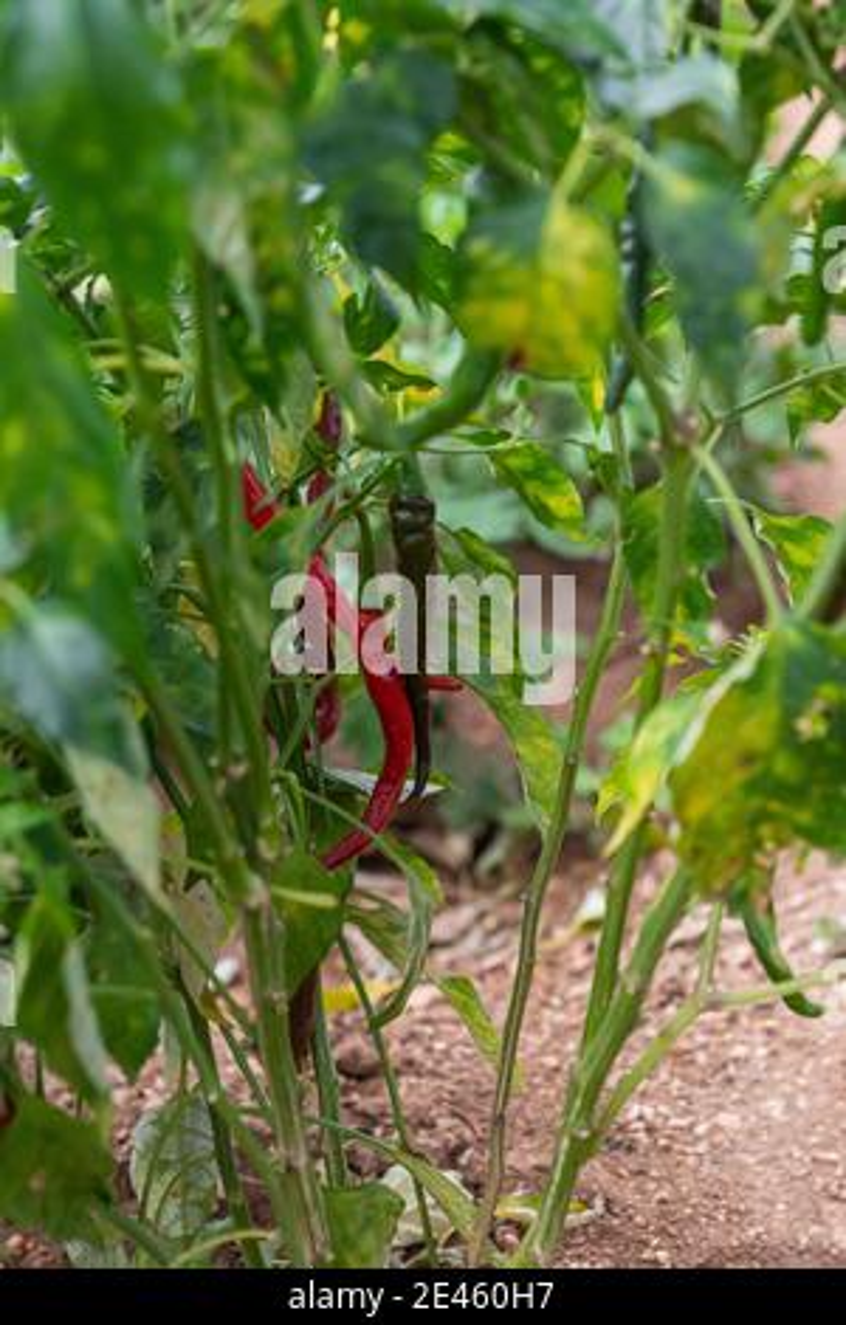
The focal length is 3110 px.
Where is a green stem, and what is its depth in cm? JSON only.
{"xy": [540, 895], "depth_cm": 134.0}
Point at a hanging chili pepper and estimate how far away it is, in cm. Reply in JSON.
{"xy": [418, 576], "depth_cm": 128.0}
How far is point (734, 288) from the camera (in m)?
1.017
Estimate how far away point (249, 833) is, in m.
1.171
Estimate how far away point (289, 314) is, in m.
1.076
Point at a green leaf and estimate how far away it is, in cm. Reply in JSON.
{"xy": [506, 683], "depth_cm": 138.7}
